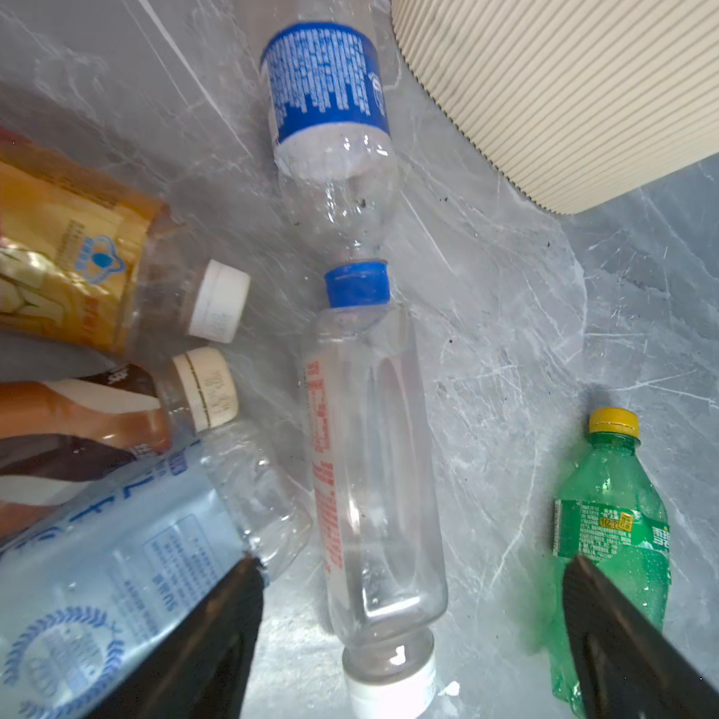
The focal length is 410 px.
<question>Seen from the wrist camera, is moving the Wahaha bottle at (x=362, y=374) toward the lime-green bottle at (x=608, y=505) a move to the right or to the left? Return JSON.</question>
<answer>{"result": "right"}</answer>
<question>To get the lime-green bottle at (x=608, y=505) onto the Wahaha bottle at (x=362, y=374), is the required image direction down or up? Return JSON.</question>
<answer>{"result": "up"}</answer>
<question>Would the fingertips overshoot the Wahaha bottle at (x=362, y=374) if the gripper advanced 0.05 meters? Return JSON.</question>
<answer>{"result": false}</answer>
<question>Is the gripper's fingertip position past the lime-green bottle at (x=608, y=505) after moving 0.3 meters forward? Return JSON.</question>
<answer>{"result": true}</answer>
